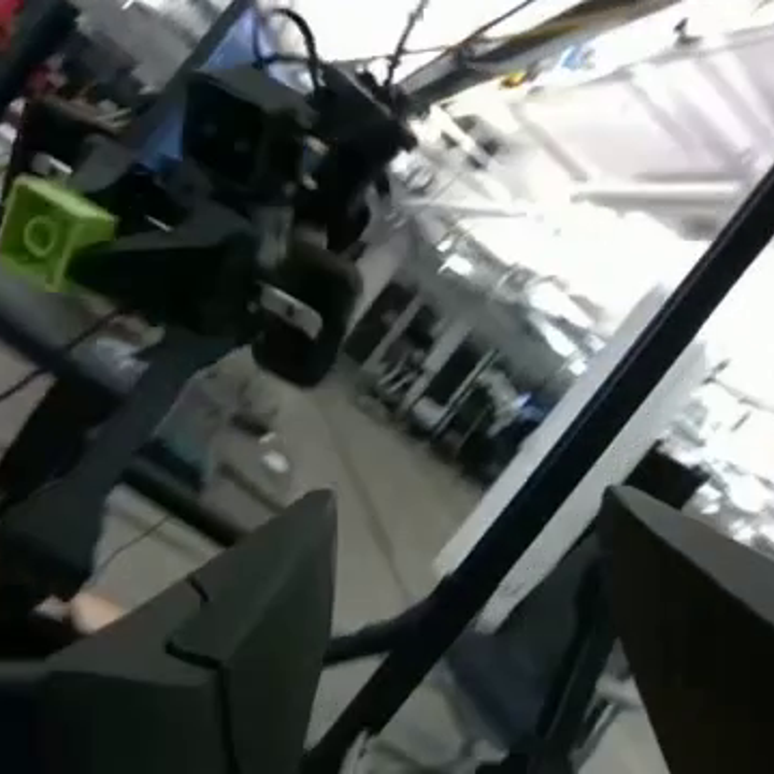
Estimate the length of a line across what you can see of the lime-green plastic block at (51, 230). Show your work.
Real size ≈ 3.4 cm
Opposite edges: (26, 273), (74, 192)
Size in pixels = √((74 − 26)² + (273 − 192)²) = 94 px
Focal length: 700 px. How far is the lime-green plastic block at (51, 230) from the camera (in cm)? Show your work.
Distance = focal length × real size ÷ size in pixels = 700 × 3.4 ÷ 94 = 25.3 cm
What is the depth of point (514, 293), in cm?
512.1
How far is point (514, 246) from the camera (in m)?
5.083
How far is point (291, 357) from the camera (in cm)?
32.7
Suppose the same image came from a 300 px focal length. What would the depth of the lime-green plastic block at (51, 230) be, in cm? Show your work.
Distance = focal length × real size ÷ size in pixels = 300 × 3.4 ÷ 94 = 10.9 cm
